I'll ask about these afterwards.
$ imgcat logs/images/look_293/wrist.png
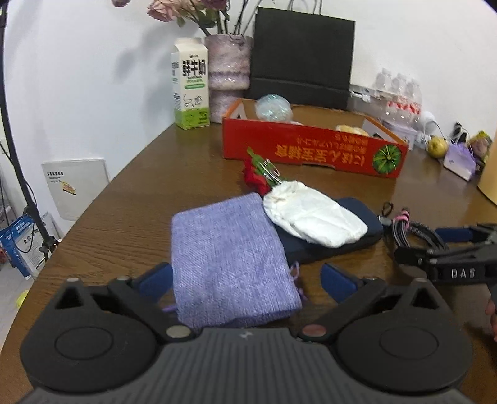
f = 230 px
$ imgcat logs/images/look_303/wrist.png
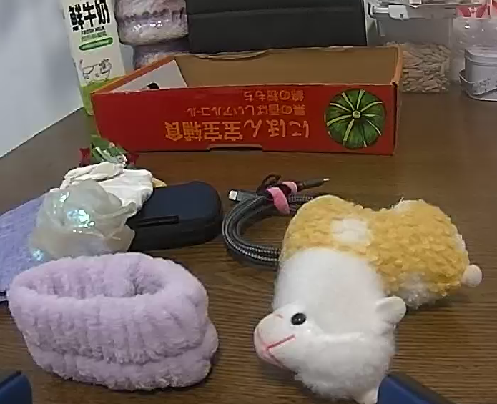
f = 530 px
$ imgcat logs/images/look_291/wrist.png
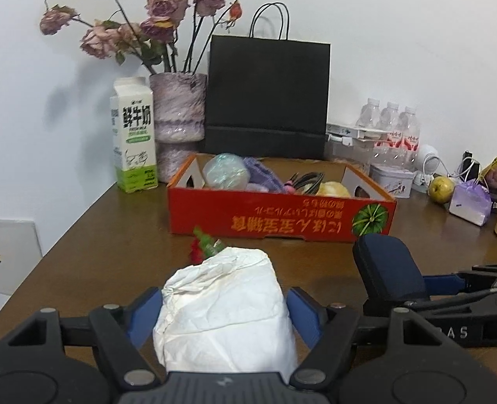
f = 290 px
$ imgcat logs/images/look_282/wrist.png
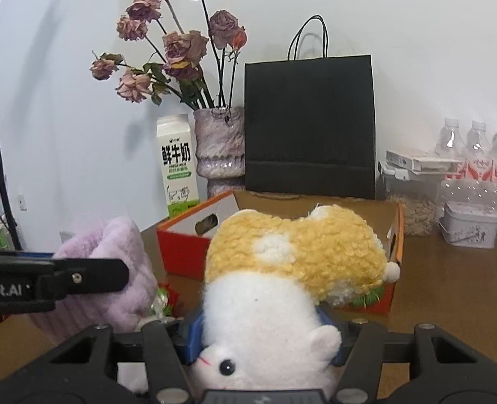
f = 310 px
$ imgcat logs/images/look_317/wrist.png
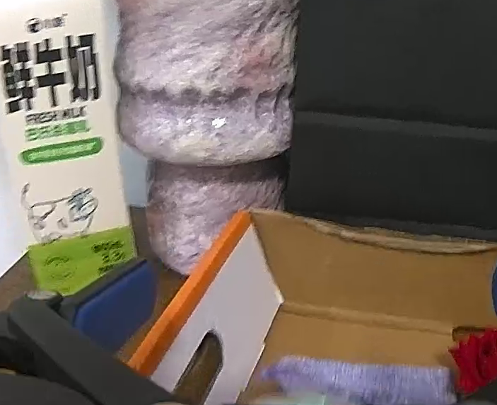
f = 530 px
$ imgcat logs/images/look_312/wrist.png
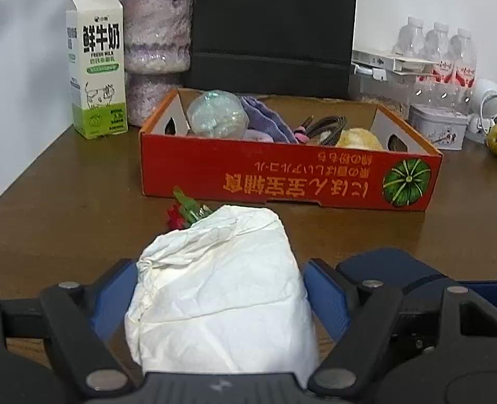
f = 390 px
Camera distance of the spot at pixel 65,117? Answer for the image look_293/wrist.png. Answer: 65.4 centimetres
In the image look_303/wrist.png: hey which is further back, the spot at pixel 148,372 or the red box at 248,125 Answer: the red box at 248,125
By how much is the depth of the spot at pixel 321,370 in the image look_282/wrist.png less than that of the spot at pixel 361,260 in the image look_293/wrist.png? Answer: 11.4 centimetres
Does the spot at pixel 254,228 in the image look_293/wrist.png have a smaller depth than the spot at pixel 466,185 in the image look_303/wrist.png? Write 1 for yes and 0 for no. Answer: 1
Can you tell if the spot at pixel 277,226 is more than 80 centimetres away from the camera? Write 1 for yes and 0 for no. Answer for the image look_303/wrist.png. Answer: 0
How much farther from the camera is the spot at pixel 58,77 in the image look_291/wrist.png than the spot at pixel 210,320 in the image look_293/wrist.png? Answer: 45.7 centimetres
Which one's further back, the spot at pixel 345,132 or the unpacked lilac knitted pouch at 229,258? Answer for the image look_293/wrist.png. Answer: the spot at pixel 345,132
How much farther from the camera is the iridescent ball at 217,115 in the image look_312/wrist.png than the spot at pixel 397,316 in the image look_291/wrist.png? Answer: 30.5 centimetres
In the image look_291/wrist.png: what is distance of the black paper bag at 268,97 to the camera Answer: 57.3 centimetres
